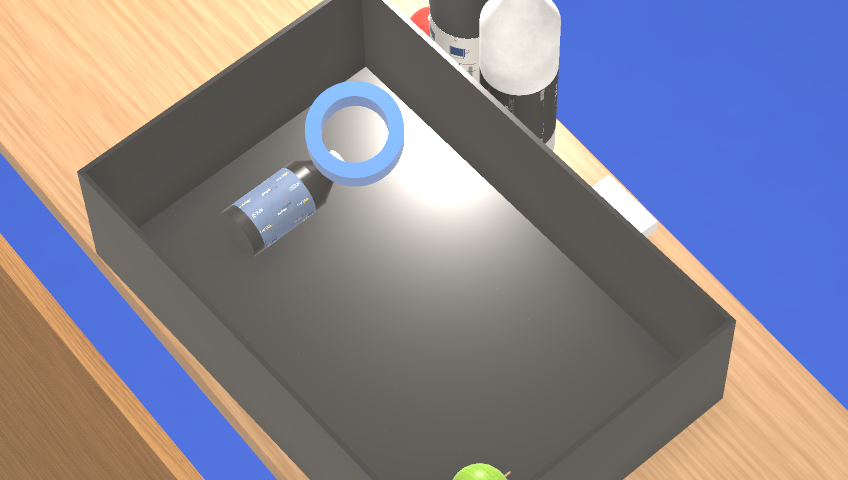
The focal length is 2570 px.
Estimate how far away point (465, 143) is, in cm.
292.4
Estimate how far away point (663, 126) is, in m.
4.10
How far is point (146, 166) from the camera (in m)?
2.84
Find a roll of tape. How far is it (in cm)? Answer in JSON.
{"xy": [347, 99], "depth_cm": 286.5}
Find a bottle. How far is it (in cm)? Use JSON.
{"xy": [276, 206], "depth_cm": 285.7}
